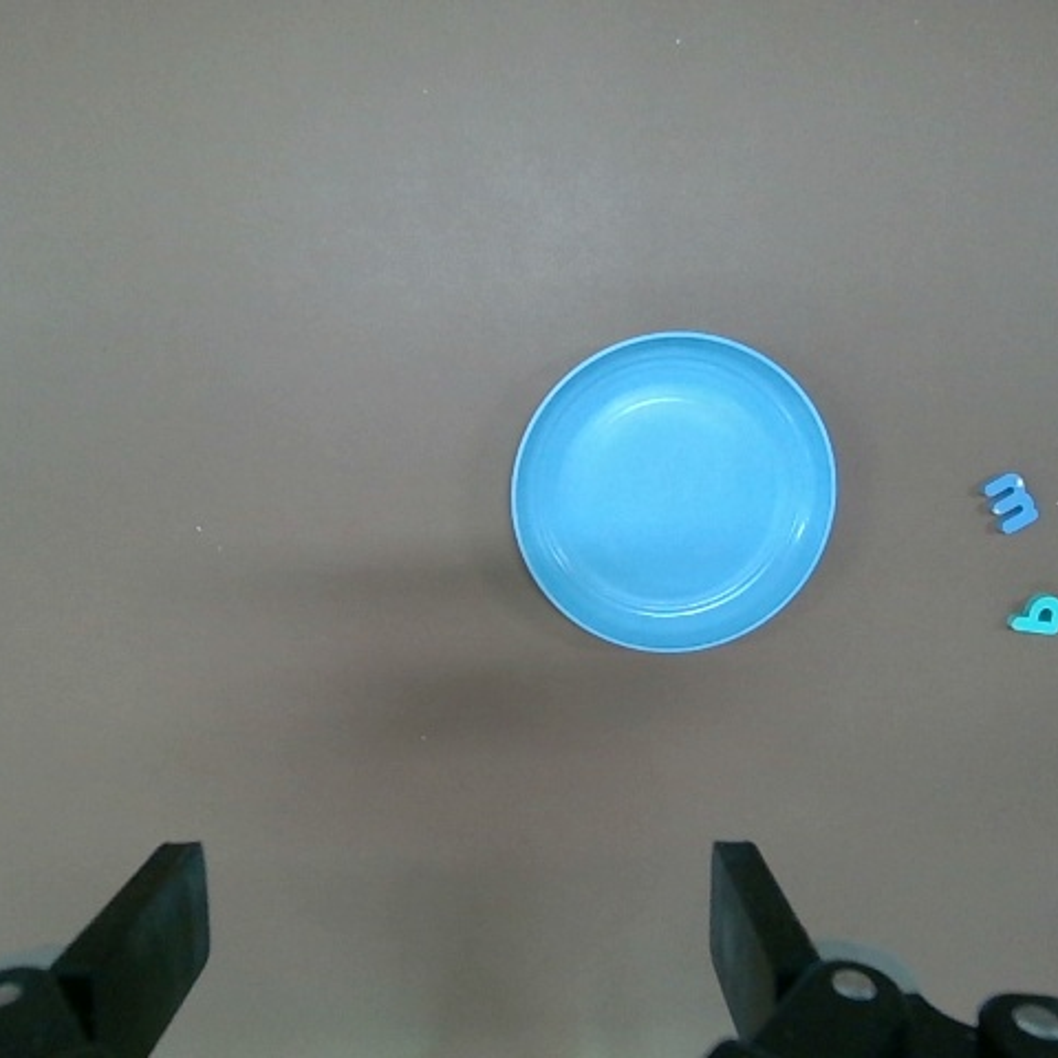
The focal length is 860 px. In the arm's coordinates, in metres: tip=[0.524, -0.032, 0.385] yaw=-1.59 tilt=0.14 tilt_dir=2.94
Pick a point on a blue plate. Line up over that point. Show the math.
Blue plate: pixel (673, 501)
Spot straight below the gripper: (514, 508)
Offset right in the picture ~ 0.099 m
Offset up in the picture ~ -0.001 m
Picture right, in the arm's axes = (cos(yaw), sin(yaw)) = (cos(-1.59), sin(-1.59)) = (-0.019, -1.000)
Picture up, in the arm's axes = (-sin(yaw), cos(yaw)) = (1.000, -0.019)
Move = offset right * picture right + offset up * picture up = 0.099 * (-0.019, -1.000) + (-0.001) * (1.000, -0.019) = (-0.003, -0.099) m
Goal = tip + move = (0.524, -0.032) + (-0.003, -0.099) = (0.521, -0.131) m
Length of the move = sqrt((-0.003)**2 + (-0.099)**2) = 0.099 m
Lined up before the move (within 0.02 m)? 0.099 >= 0.02, so no
